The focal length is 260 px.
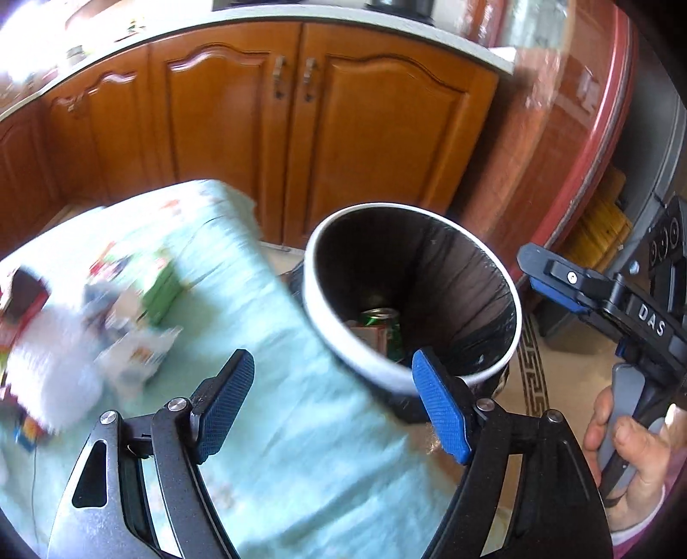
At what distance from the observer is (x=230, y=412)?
0.08 m

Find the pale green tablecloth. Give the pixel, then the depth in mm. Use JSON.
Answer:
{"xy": [279, 430], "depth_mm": 136}

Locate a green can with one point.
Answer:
(384, 323)

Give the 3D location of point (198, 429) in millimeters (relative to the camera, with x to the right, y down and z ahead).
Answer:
(-39, 43, 62)

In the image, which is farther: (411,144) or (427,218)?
(411,144)

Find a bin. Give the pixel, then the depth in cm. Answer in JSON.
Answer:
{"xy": [507, 301], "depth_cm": 21.7}

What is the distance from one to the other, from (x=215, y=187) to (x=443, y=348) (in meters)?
0.35

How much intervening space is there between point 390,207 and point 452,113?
43.1cm

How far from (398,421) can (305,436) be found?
6.4 cm

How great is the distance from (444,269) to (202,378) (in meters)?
0.28

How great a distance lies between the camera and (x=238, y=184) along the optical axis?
72.0cm

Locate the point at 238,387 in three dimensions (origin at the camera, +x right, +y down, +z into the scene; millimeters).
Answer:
(-36, 41, 93)

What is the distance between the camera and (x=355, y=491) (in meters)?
0.11

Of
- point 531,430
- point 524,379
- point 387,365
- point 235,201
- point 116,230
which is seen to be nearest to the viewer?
point 531,430

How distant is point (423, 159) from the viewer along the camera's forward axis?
1.908 feet

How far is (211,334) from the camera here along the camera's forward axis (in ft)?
0.56

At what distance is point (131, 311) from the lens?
12.4 centimetres

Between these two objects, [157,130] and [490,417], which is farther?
[157,130]

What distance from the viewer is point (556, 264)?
108mm

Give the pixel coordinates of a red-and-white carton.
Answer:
[365,333]

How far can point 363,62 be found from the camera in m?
0.43
